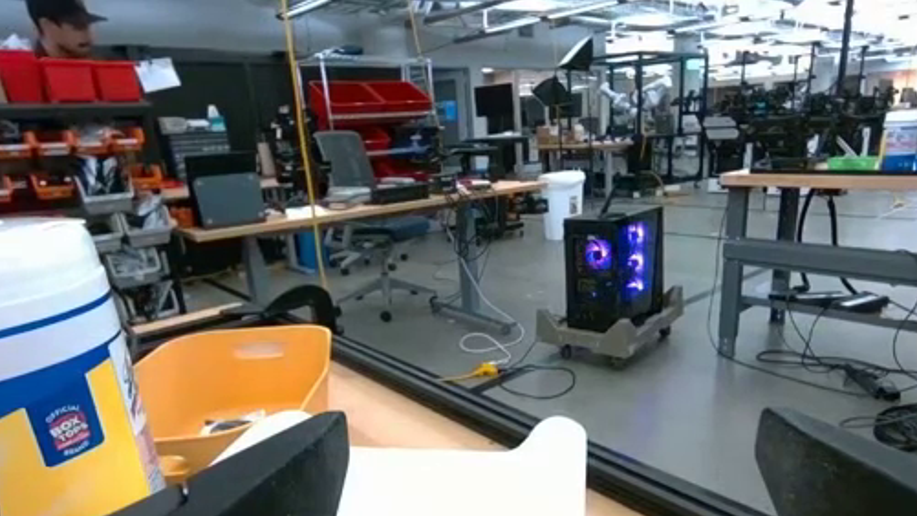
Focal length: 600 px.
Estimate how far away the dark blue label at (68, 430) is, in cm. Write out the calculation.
Actual size: about 1.9 cm
Edge pixels: (55, 392), (78, 456)
Size in pixels = sqrt((78 - 55)^2 + (456 - 392)^2) = 68 px
Depth = focal length * actual size / size in pixels = 600 * 1.9 / 68 = 16.8 cm
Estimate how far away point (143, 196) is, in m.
2.356
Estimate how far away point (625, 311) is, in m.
2.881
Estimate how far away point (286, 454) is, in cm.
8.4
